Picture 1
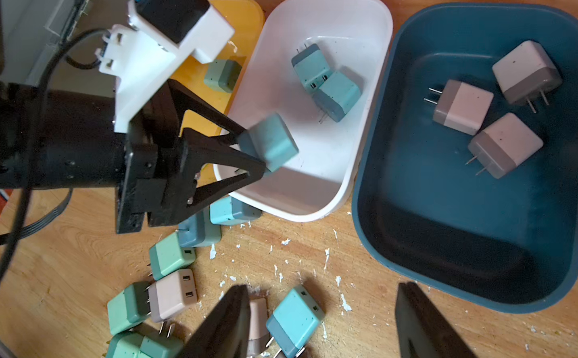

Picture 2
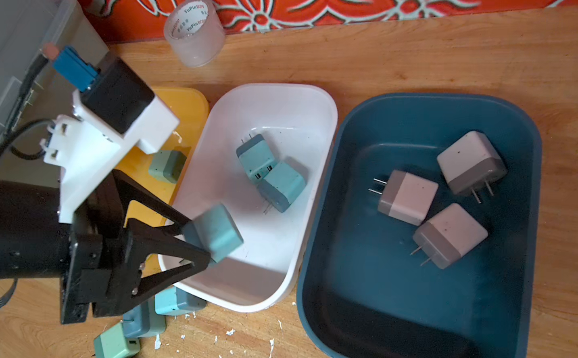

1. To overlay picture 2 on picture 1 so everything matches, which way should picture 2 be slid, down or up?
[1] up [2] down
1
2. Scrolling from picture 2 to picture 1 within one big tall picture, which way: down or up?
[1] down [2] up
1
